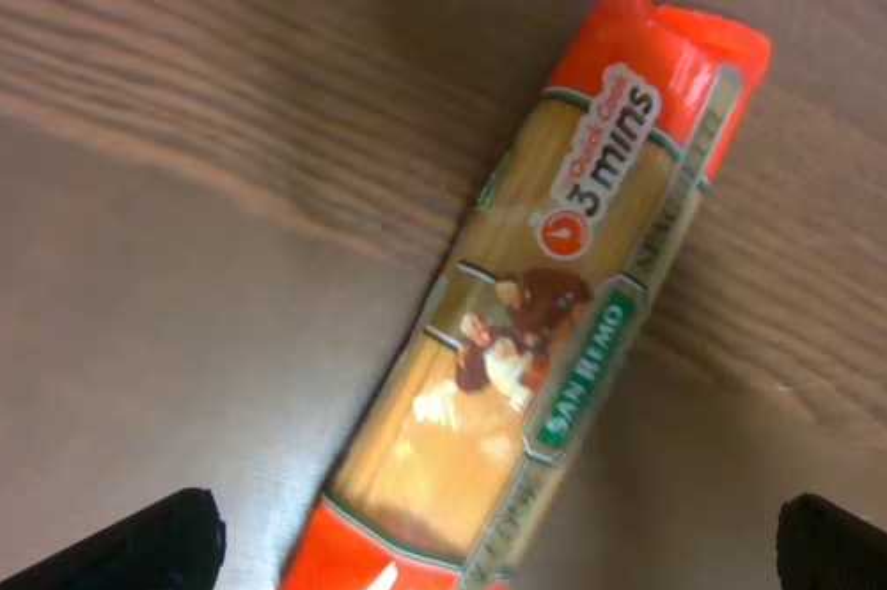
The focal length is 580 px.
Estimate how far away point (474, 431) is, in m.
0.222
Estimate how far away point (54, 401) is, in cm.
22.3
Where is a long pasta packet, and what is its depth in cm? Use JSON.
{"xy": [437, 493], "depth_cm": 22.1}
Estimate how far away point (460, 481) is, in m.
0.223
